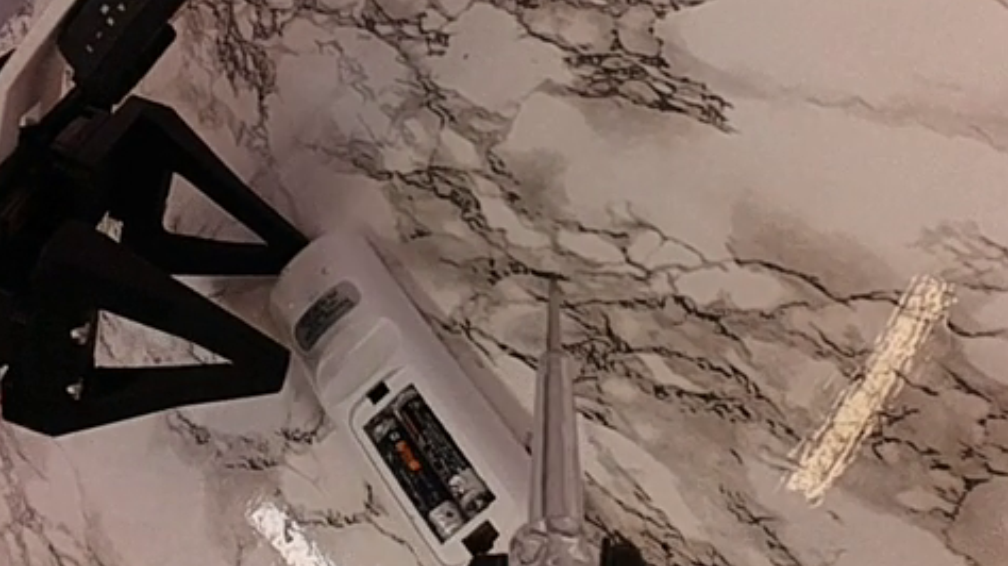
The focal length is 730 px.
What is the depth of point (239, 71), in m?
0.335
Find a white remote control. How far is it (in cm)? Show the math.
Position in the image: (420, 422)
Edge pixels: (351, 440), (456, 360)
Size in the image = sqrt((456 - 351)^2 + (440 - 360)^2) = 132 px
Physical size ≈ 4.1 cm
Depth = focal length * physical size / size in the image = 730 * 4.1 / 132 = 22.7 cm
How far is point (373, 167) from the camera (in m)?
0.281
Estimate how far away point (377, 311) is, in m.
0.229
